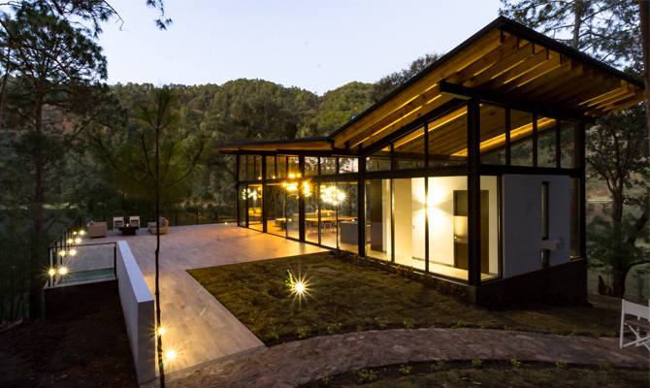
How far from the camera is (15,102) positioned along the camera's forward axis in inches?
364

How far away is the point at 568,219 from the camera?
27.1 feet

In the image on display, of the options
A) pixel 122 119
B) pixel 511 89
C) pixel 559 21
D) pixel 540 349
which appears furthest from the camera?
pixel 559 21

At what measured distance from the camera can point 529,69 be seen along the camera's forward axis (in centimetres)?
600

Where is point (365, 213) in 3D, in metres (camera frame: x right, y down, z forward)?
(1.12, 0.55, 9.08)

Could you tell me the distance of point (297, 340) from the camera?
452 centimetres

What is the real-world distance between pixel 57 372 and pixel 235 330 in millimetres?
2384

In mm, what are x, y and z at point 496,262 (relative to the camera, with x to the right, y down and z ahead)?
(3484, 1392, 6668)

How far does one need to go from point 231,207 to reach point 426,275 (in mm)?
20790

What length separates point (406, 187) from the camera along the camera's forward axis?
791cm

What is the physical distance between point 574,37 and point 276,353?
15842 mm

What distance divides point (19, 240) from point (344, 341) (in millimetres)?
15793

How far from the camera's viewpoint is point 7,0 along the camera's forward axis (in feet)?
13.8

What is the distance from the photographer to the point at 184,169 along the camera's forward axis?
3.49 metres

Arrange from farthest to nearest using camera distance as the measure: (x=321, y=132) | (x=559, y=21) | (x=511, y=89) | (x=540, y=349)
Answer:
(x=321, y=132), (x=559, y=21), (x=511, y=89), (x=540, y=349)

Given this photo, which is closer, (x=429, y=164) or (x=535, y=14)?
(x=429, y=164)

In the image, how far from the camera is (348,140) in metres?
8.75

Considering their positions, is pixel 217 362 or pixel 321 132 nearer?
pixel 217 362

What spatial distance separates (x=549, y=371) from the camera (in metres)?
3.68

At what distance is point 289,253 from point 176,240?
543cm

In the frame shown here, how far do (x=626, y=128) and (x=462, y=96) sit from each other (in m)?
9.03

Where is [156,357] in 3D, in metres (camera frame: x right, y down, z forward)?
(-2.16, 2.09, 4.20)
